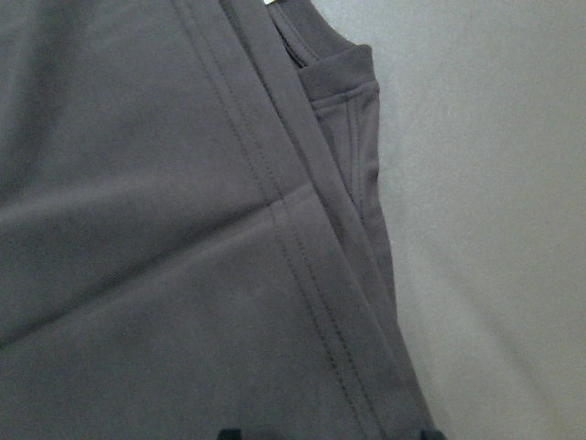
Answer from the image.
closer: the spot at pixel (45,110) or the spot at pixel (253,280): The spot at pixel (253,280).
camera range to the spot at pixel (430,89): 0.189 m.
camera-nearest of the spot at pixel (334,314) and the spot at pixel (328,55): The spot at pixel (334,314).
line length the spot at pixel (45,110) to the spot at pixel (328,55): 0.133 m.
